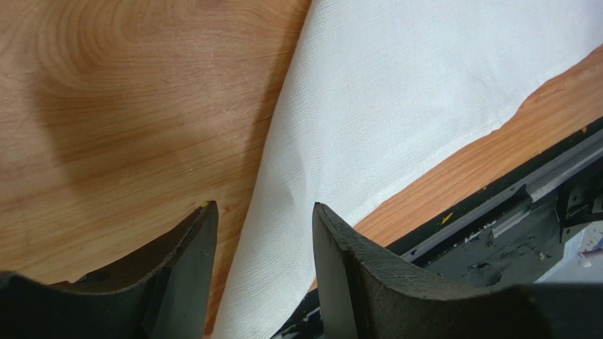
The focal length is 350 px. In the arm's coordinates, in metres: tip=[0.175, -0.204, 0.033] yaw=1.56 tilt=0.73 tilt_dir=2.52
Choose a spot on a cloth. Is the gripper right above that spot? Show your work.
Cloth: at (404, 89)
Where the gripper would land: (238, 189)
Offset right in the image ≈ 0.104 m
Offset up in the image ≈ 0.045 m
Image right, in the arm's axes = (cos(yaw), sin(yaw)) = (cos(1.56), sin(1.56)) = (0.011, 1.000)
Image up, in the arm's axes = (-sin(yaw), cos(yaw)) = (-1.000, 0.011)
Move = offset right * image right + offset up * image up = 0.104 * (0.011, 1.000) + 0.045 * (-1.000, 0.011) = (-0.044, 0.104) m
Target = tip + move = (0.175, -0.204) + (-0.044, 0.104) = (0.131, -0.100) m
Distance to move = sqrt((-0.044)^2 + 0.104^2) = 0.113 m
Lined up (within 0.02 m)? 0.113 >= 0.02, so no
